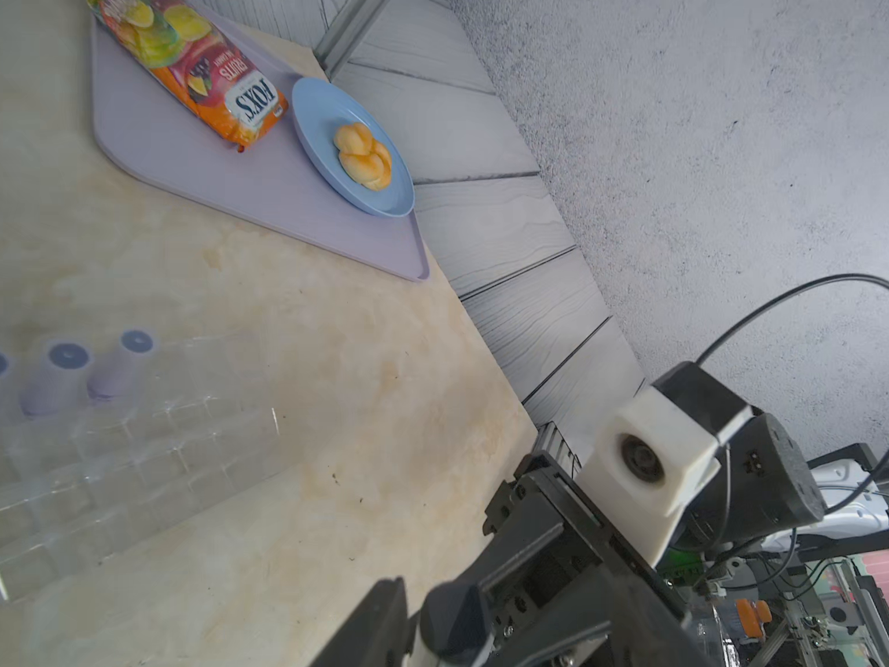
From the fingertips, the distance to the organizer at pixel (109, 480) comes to 29.0 centimeters.
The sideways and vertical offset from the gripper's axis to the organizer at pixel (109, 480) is 24.7 centimeters left and 8.3 centimeters down.
